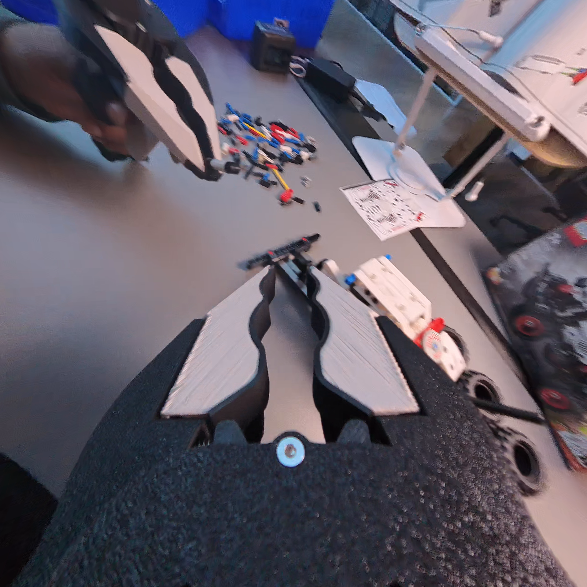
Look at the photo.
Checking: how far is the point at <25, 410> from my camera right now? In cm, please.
It's about 15.9 cm away.
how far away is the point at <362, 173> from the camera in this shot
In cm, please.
I'd estimate 42.1 cm.
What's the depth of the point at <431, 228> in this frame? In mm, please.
403 mm from the camera.
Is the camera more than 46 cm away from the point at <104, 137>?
no
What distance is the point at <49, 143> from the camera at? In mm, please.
It's 260 mm away.
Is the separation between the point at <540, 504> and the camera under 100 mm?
no
